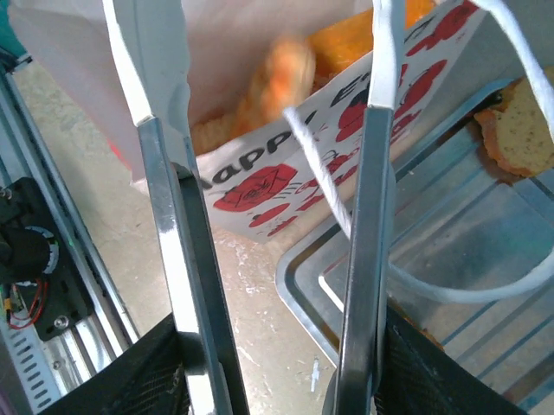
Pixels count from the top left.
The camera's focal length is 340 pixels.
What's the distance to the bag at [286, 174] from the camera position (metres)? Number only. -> 0.200
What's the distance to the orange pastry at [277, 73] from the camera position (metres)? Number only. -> 0.228
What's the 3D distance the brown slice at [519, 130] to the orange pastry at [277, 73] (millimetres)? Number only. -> 266
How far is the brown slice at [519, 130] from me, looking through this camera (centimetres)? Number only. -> 33.6
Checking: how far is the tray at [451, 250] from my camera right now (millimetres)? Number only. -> 355
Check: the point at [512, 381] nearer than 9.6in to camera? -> No
